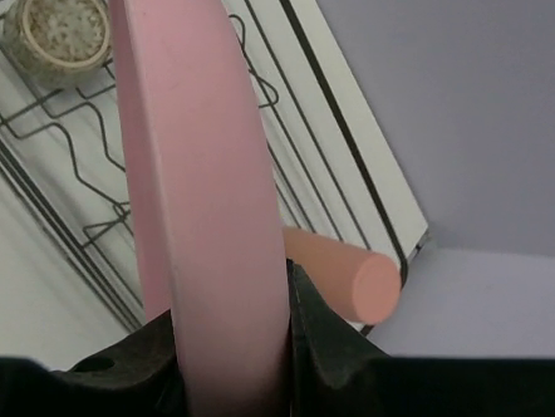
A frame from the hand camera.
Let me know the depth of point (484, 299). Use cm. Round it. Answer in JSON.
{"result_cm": 62}
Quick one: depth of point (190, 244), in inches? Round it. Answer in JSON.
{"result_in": 3}
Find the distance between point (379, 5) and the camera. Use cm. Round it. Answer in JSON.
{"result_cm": 53}
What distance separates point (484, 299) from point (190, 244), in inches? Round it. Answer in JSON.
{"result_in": 24}
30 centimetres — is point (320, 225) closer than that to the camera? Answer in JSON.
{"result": false}
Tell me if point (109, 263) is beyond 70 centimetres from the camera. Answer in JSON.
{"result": false}
